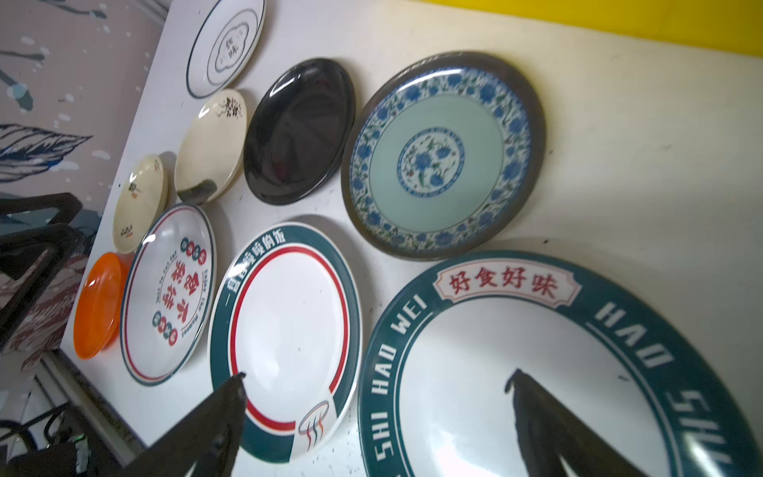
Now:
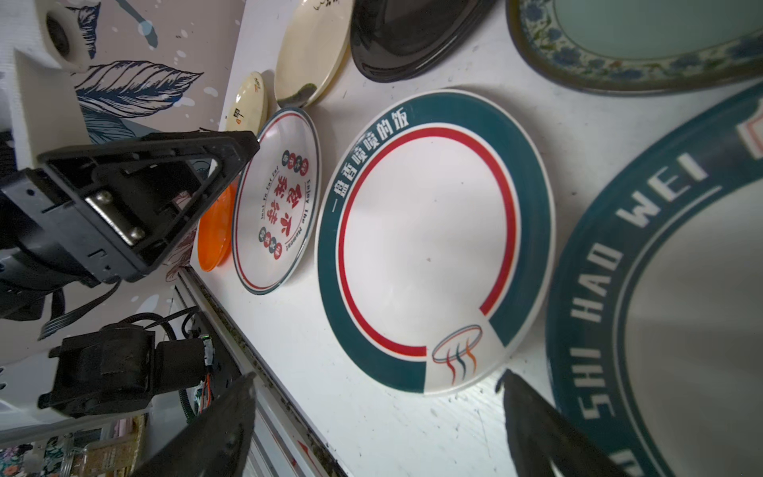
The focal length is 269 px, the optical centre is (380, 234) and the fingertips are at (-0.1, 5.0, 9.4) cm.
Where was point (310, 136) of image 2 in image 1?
[206, 231]
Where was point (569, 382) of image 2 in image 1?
[370, 437]
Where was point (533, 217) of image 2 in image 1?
[354, 323]
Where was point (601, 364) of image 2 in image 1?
[387, 421]
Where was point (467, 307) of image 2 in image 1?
[321, 387]
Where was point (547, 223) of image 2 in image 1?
[359, 329]
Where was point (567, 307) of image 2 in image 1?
[369, 386]
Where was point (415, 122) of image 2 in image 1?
[290, 240]
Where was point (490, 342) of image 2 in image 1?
[331, 414]
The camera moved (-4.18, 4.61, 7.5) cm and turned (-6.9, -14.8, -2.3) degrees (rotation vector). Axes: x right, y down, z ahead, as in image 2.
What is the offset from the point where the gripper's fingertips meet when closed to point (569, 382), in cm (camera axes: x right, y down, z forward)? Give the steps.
Same point in image 1: (370, 437)
Lens distortion: small
Without the rotation = (370, 437) rotated by (6.9, 14.8, 2.3) degrees = (431, 394)
Disparity in x = 431 - 569 = -138 px
Pixels from centre = 431 - 380 = 51 px
Depth = (focal length * move right - pixels from centre * move ahead) / disparity = (269 * (-4.18) - 51 * 7.5) / (-138) = (-1124.42 - 382.5) / (-138) = -1506.92 / (-138) = 10.9 cm
Right of the camera ~ 7.7 cm
Down from the camera ~ 5.6 cm
Offset = (right, down, depth) - fingertips = (7.7, 5.6, 10.9) - (-0.1, 5.0, 9.4) = (7.8, 0.6, 1.5) cm
Is that point where the fingertips would close? no
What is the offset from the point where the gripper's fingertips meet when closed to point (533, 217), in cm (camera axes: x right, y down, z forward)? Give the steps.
Same point in image 1: (354, 323)
Lens distortion: small
Without the rotation = (354, 323) rotated by (6.9, 14.8, 2.3) degrees = (421, 289)
Disparity in x = 421 - 533 = -112 px
Pixels from centre = 421 - 380 = 41 px
Depth = (focal length * move right - pixels from centre * move ahead) / disparity = (269 * (-4.18) - 41 * 7.5) / (-112) = (-1124.42 - 307.5) / (-112) = -1431.92 / (-112) = 12.8 cm
Right of the camera = (x - centre x) * depth / focal length = (533 - 380) * 12.8 / 269 = 7.3 cm
Down from the camera = (y - centre y) * depth / focal length = (217 - 234) * 12.8 / 269 = -0.8 cm
Offset = (right, down, depth) - fingertips = (7.3, -0.8, 12.8) - (-0.1, 5.0, 9.4) = (7.4, -5.8, 3.4) cm
Is that point where the fingertips would close? no
